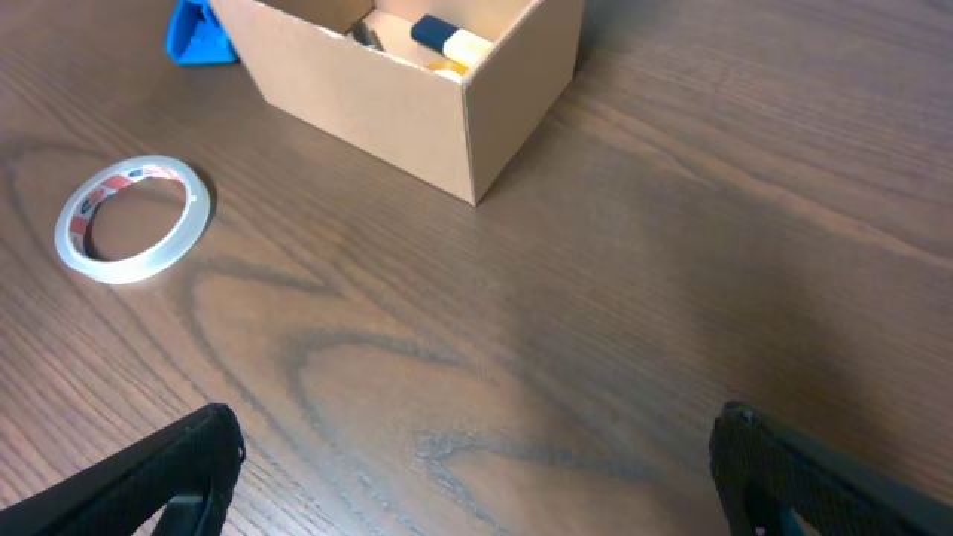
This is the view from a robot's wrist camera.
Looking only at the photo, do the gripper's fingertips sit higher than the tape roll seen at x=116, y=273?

no

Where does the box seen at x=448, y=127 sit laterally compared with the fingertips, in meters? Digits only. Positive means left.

0.014

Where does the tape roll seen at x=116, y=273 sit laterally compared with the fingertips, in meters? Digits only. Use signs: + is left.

0.222

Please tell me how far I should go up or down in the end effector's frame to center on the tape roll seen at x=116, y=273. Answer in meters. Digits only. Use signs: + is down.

0.056

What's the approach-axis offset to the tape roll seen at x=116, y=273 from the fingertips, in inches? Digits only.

7.7

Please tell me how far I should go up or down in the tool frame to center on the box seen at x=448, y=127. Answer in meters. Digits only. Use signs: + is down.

-0.032

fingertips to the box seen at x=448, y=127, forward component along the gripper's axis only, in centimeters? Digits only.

19.1

